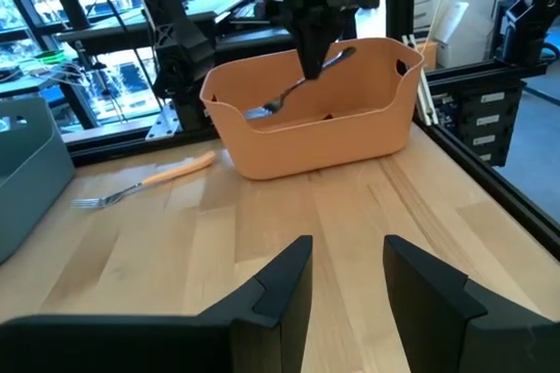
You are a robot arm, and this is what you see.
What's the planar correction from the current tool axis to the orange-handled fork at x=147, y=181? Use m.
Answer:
The gripper should go 0.250 m left and 0.095 m down.
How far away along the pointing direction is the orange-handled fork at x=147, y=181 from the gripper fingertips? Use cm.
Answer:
Approx. 35.3 cm.
